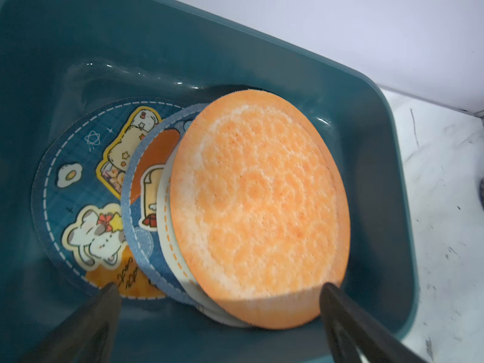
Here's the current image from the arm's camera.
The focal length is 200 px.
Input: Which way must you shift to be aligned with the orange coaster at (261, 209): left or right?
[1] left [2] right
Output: [2]
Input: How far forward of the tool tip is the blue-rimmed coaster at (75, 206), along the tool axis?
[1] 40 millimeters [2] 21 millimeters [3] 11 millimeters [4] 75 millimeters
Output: [4]
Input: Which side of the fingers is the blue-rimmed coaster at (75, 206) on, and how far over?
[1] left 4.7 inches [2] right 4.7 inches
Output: [1]
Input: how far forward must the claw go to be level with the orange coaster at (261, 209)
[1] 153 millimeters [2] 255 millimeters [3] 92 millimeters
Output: [3]
